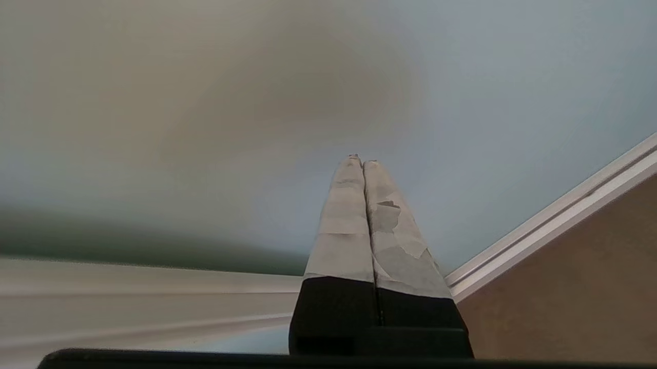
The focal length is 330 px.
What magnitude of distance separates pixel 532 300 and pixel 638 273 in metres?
0.212

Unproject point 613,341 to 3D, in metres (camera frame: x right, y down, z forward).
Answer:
(0.582, 0.321, 0.671)

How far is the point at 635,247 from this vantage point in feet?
2.319

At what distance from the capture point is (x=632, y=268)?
698 mm

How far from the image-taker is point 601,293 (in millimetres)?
704

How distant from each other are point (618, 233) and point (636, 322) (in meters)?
0.183

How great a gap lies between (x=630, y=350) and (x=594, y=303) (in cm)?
9.7

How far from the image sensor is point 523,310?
2.468 feet

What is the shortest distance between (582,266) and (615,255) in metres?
0.066

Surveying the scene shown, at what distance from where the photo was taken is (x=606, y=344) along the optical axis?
0.675m

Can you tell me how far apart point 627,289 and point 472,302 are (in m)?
0.308

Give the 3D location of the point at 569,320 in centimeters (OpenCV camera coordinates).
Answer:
(52.3, 29.4, 71.2)

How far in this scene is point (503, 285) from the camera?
78.6 cm

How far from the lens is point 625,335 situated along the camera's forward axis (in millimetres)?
667

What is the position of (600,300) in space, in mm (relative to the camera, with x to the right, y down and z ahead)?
(581, 247, 702)

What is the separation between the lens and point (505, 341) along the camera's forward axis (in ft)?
2.458

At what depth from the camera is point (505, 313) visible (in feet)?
2.514
